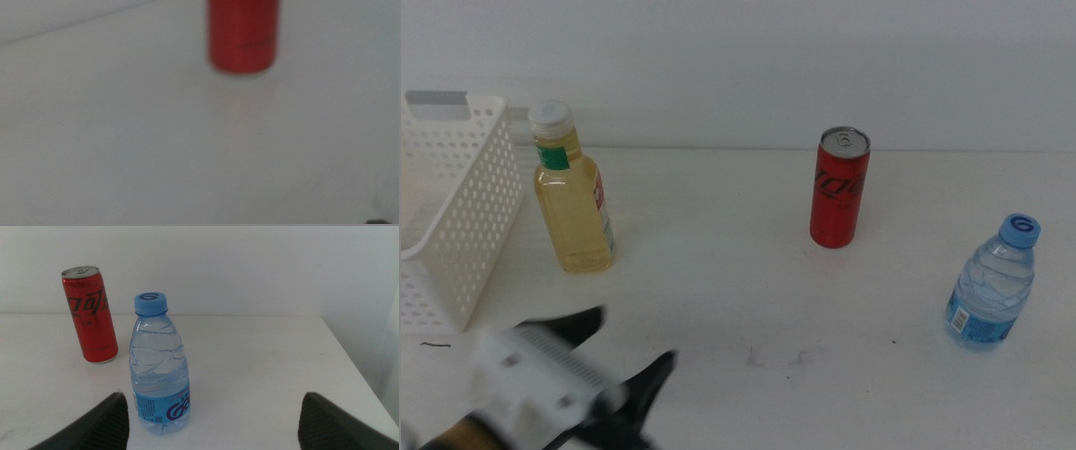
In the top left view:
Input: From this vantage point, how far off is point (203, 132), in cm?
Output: 34.7 cm from the camera.
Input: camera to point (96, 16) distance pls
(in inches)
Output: Around 21.3 in.
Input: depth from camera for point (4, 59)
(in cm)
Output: I'd say 45.5 cm.
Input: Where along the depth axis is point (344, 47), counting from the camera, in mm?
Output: The depth is 442 mm.
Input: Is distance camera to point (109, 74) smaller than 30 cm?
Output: no
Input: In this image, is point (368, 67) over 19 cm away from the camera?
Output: yes
